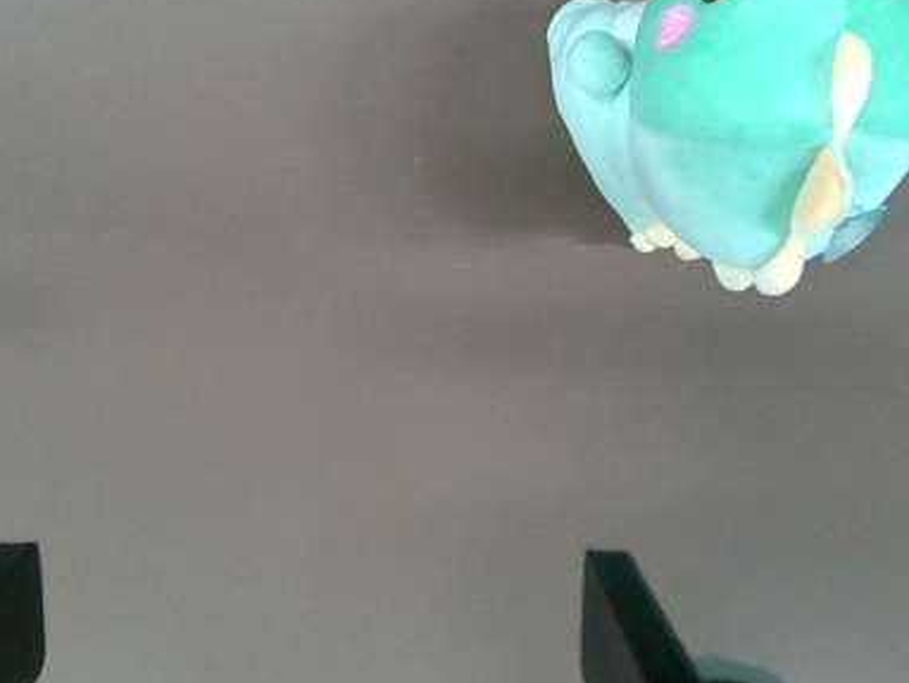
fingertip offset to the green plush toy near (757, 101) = Right by 14 centimetres, then up by 9 centimetres, then forward by 15 centimetres.
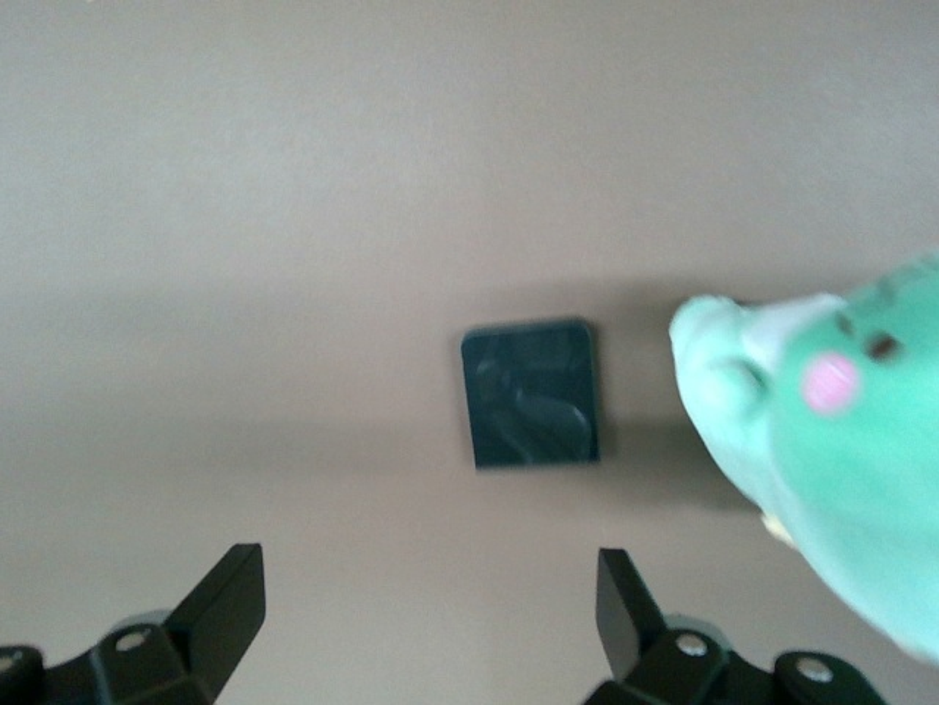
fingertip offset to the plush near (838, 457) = Right by 12 centimetres, then up by 3 centimetres, then forward by 0 centimetres.
